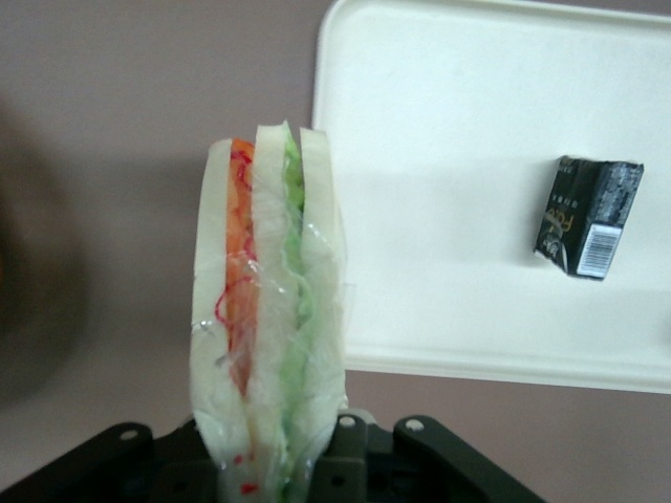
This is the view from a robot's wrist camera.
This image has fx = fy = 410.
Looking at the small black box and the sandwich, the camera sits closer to the sandwich.
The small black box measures 5.2 cm across.
